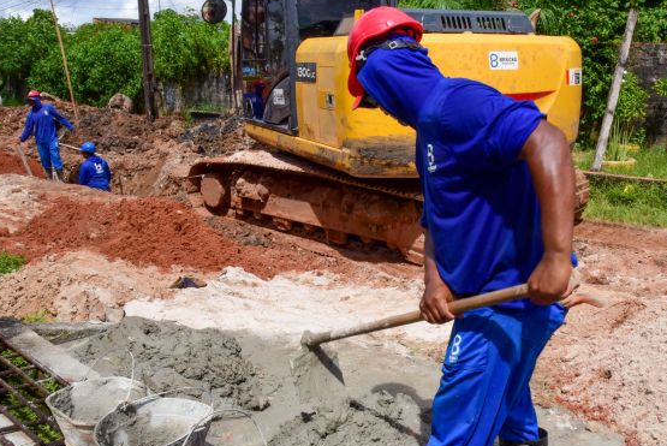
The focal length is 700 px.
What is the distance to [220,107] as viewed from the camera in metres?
23.2

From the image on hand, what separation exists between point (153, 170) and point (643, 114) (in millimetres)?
8603

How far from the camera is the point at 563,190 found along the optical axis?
2.13m

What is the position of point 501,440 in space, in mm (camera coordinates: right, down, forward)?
(706, 912, 2924)

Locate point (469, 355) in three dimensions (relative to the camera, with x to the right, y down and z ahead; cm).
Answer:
(49, 48, 254)

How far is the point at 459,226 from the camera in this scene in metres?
2.55

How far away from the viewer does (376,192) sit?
24.1 ft

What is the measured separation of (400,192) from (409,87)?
4.31 metres

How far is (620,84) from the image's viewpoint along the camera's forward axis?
1023 cm

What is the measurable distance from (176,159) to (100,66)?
46.5 ft

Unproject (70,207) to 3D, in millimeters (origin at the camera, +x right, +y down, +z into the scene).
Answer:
(-3140, -191, 8686)

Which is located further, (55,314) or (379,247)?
(379,247)

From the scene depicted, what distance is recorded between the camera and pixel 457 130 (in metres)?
2.37

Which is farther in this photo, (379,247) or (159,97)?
(159,97)

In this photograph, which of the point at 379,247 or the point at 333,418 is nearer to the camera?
the point at 333,418

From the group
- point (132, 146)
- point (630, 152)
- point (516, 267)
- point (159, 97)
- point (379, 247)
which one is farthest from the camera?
point (159, 97)

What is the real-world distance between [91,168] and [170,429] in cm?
820

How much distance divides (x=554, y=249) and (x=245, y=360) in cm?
257

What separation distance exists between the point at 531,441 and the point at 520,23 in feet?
17.0

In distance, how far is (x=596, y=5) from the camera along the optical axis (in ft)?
39.1

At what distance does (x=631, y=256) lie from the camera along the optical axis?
7.12 m

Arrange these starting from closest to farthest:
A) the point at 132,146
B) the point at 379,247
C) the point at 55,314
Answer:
the point at 55,314
the point at 379,247
the point at 132,146

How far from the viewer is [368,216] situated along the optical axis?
7.47m
